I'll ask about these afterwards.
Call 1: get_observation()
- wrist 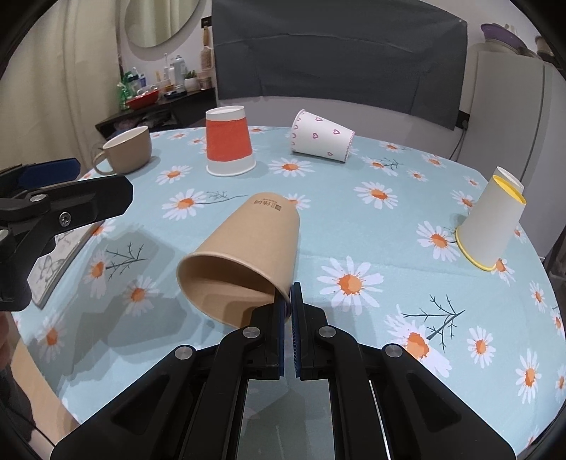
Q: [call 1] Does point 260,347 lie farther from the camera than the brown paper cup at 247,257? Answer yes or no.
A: no
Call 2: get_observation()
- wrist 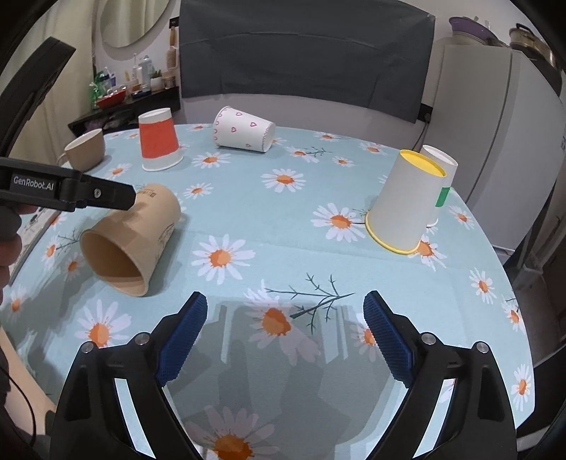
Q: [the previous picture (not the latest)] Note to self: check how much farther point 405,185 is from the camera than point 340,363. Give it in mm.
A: 224
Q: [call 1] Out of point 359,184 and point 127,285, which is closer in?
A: point 127,285
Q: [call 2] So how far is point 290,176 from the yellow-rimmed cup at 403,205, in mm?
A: 161
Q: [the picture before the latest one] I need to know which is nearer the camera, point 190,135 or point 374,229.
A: point 374,229
